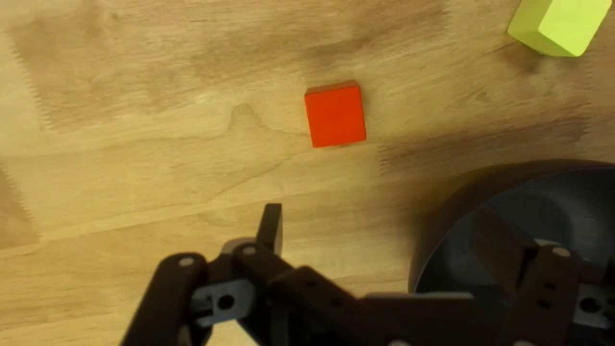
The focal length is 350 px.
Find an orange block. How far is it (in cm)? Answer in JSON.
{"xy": [334, 106], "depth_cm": 20.3}
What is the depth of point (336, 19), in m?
0.213
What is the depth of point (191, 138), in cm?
24.3
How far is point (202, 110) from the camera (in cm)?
23.6
